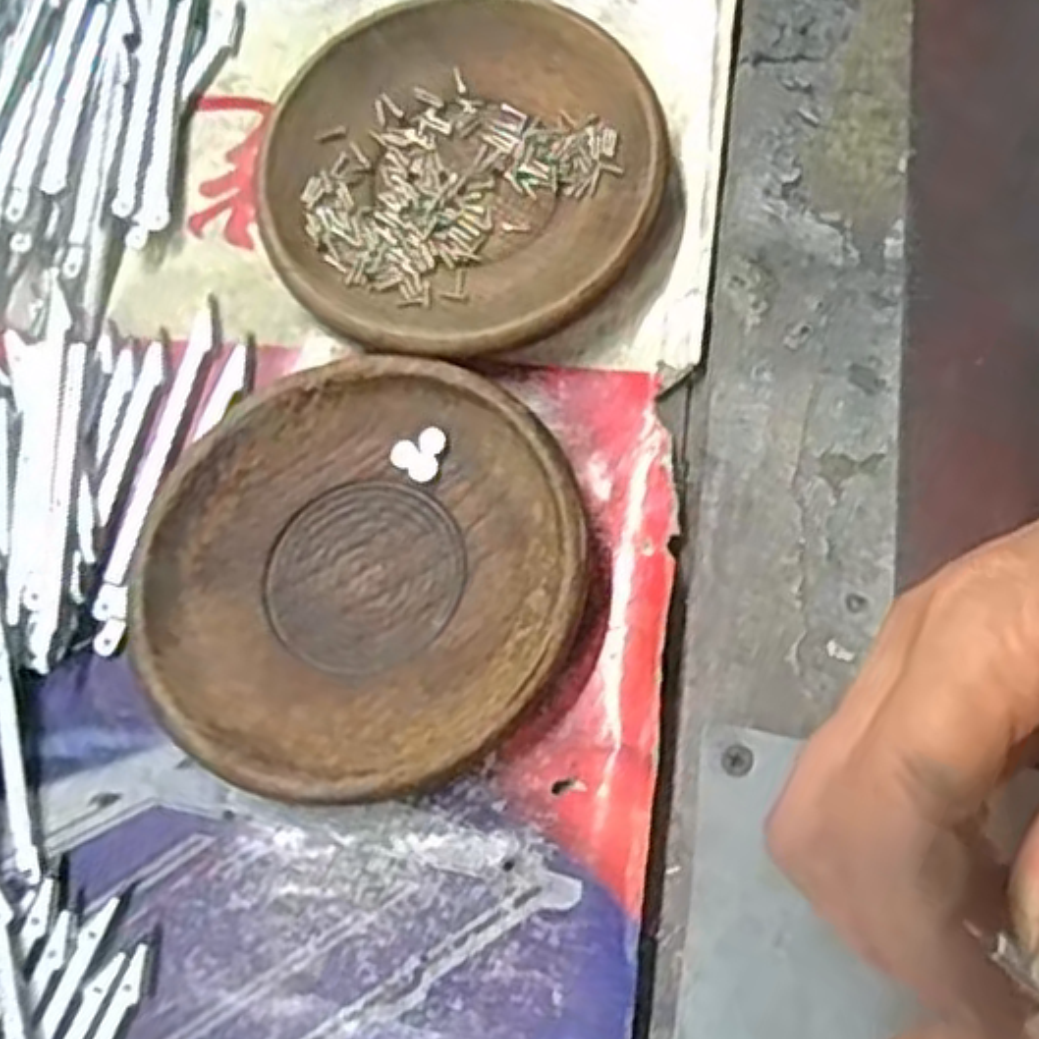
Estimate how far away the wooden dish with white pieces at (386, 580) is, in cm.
29.9
